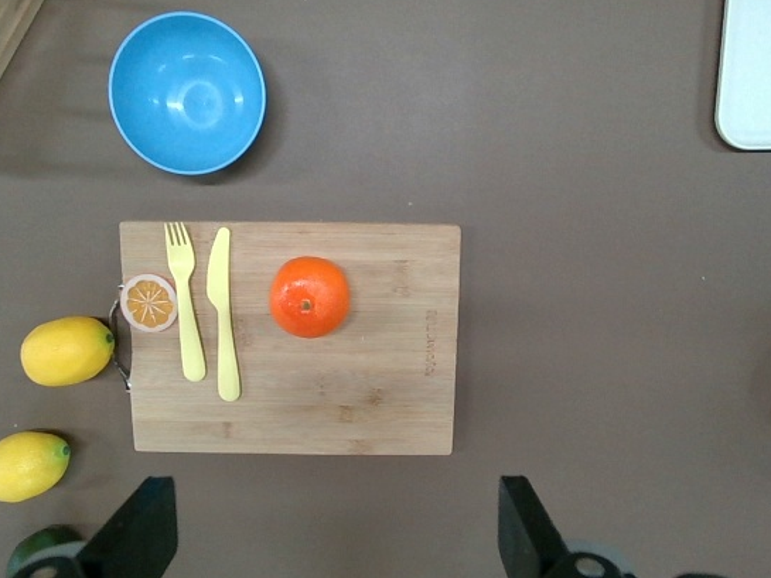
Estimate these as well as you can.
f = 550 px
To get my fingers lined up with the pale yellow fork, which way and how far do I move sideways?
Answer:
Left: 6.9 inches.
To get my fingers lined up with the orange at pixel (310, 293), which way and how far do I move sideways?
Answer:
Left: 1.8 inches.
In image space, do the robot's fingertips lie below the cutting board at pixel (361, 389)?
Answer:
Yes.
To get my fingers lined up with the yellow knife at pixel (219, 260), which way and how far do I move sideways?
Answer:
Left: 5.5 inches.
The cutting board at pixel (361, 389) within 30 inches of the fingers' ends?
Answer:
Yes.
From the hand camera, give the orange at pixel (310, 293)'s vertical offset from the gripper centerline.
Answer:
Up: 1.0 inches.
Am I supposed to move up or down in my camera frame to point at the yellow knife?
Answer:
Up.
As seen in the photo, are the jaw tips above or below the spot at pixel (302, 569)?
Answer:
Above.
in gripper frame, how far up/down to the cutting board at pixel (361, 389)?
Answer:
Down: 3.2 inches.
